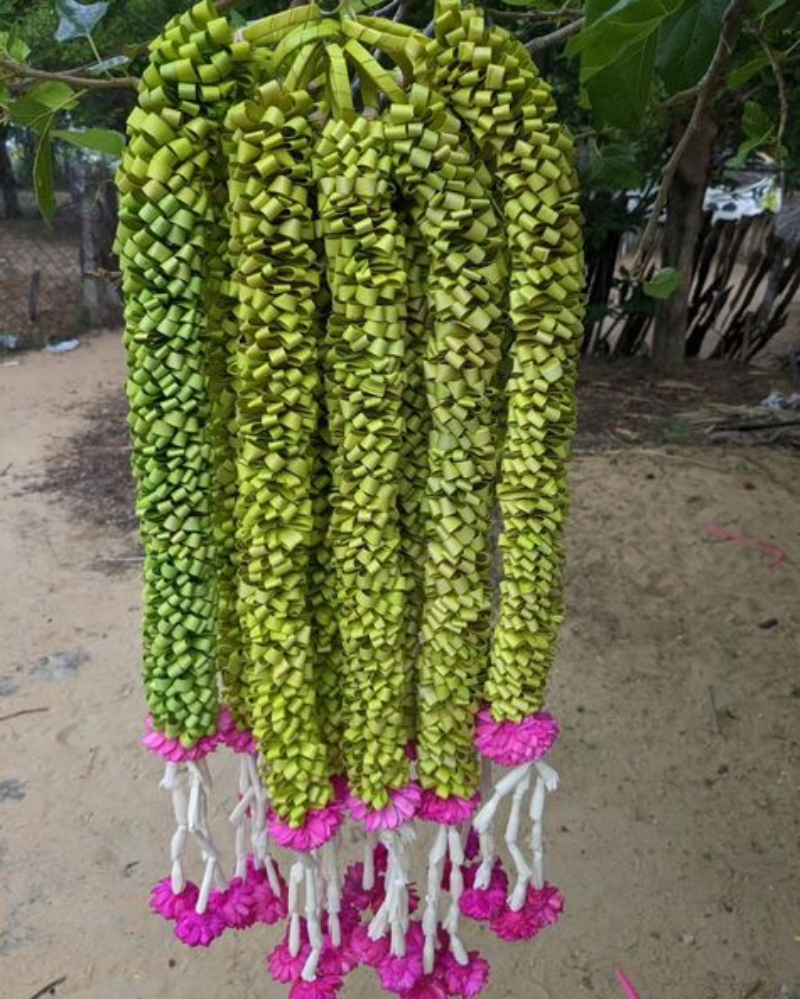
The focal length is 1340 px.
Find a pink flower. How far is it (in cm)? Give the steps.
Pixel: (515, 738)
Endpoints: (475, 739), (557, 736)
Size in pixels = sqrt((557 - 475)^2 + (739 - 736)^2) = 82 px
Physical size: about 6.1 cm
Distance = focal length * physical size / size in pixels = 1340 * 6.1 / 82 = 99.7 cm
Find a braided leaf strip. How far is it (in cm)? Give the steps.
Pixel: (279, 437)
Endpoints: (269, 88), (284, 817)
Size in pixels = sqrt((284 - 269)^2 + (817 - 88)^2) = 729 px
Physical size: about 50.2 cm
Distance = focal length * physical size / size in pixels = 1340 * 50.2 / 729 = 92.3 cm
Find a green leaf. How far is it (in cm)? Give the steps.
Pixel: (623, 88)
Endpoints: (601, 127), (652, 36)
Size in pixels = sqrt((652 - 601)^2 + (127 - 36)^2) = 104 px
Physical size: about 7.9 cm
Distance = focal length * physical size / size in pixels = 1340 * 7.9 / 104 = 101.8 cm
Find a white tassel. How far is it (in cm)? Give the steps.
Pixel: (434, 896)
Endpoints: (427, 974), (441, 826)
Size in pixels = sqrt((441 - 427)^2 + (974 - 826)^2) = 149 px
Physical size: about 11.3 cm
Distance = focal length * physical size / size in pixels = 1340 * 11.3 / 149 = 101.6 cm
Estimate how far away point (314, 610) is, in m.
0.993
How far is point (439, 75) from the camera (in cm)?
88.3
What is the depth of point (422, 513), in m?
0.978
